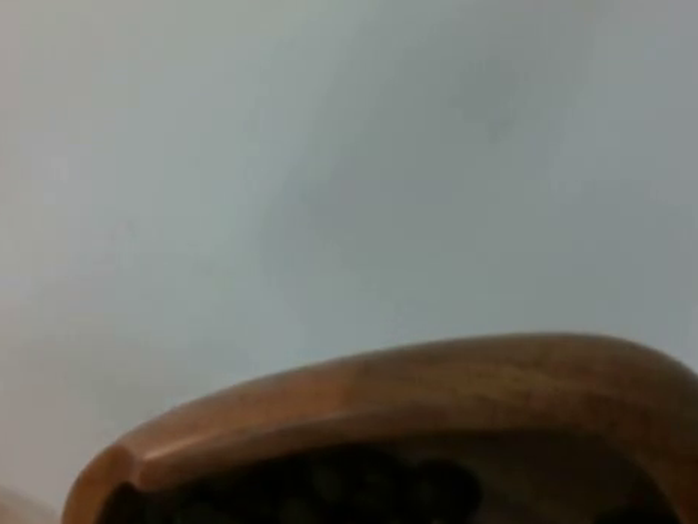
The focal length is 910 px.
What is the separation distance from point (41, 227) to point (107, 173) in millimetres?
38

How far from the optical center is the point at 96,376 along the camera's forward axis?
40.2 cm

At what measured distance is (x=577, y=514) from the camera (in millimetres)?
121

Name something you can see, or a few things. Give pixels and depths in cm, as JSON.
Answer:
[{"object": "cup", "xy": [478, 406], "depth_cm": 11.2}]

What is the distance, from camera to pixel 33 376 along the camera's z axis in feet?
1.320

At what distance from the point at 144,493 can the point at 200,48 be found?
330 mm

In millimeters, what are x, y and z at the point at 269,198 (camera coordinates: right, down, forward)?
(-36, -28, 417)

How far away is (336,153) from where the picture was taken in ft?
1.381

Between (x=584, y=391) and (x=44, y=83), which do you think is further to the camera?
(x=44, y=83)

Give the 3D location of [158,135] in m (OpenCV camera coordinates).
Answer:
(-0.087, -0.057, 0.424)

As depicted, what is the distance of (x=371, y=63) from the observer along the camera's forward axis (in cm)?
42.9

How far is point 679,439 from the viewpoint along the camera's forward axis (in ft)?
0.348

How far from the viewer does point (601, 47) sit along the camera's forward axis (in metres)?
0.430

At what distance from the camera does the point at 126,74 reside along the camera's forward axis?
430 millimetres

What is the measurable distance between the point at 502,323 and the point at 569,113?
0.102 metres

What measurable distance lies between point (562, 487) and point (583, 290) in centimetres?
29.7

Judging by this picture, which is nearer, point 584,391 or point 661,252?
point 584,391
